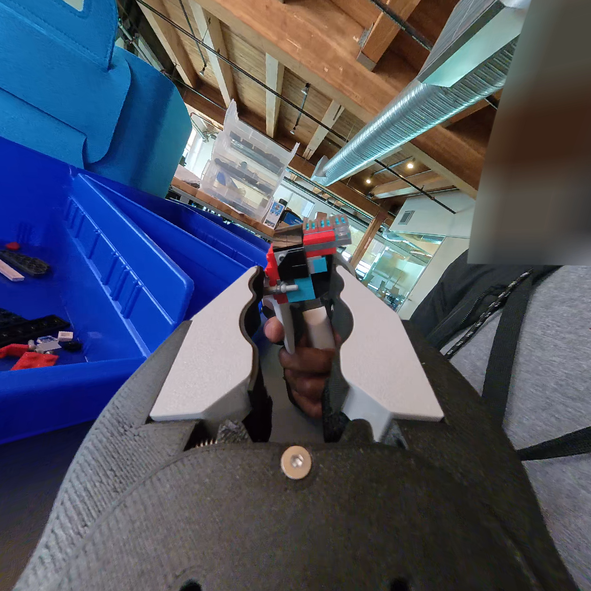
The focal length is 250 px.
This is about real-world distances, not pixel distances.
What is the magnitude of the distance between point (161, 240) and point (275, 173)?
55.76 inches

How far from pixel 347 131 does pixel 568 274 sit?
5531 millimetres

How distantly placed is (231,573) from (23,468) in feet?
0.488

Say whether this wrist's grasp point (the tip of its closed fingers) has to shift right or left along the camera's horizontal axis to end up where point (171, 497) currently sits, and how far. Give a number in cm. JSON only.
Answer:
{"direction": "left", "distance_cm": 2.3}

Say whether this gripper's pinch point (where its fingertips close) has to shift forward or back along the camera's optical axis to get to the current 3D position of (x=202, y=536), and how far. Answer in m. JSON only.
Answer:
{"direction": "back", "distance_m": 0.111}

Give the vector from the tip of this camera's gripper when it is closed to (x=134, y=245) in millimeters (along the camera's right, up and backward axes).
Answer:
(-119, 21, -30)

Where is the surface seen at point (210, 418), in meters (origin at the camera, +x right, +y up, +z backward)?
(-0.022, -0.031, -0.063)

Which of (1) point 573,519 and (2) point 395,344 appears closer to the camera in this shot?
(2) point 395,344

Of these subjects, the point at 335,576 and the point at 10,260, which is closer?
the point at 335,576

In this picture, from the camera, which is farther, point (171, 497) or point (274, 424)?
point (274, 424)

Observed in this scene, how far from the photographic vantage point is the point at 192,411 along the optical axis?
0.209 ft

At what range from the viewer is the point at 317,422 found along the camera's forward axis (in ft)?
0.840

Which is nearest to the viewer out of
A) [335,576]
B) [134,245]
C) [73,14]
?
[335,576]

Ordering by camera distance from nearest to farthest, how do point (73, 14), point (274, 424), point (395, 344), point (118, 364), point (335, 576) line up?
point (335, 576)
point (395, 344)
point (118, 364)
point (274, 424)
point (73, 14)

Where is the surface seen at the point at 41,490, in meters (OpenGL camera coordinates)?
(-0.117, -0.090, -0.114)

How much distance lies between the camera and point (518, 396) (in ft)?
0.621

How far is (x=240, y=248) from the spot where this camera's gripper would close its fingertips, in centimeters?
34.3

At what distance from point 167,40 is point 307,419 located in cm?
683.3

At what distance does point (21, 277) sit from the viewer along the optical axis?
8.72 inches

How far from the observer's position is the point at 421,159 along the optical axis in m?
3.698

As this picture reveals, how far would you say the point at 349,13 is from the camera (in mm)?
2885

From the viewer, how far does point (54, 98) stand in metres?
0.314

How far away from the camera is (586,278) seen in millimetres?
198

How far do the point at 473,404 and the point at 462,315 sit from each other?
0.233m

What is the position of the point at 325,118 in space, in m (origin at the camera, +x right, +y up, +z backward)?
(0.547, 3.190, -4.473)

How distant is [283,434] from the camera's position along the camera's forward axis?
0.219m

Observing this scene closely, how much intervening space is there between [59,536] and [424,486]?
0.219ft
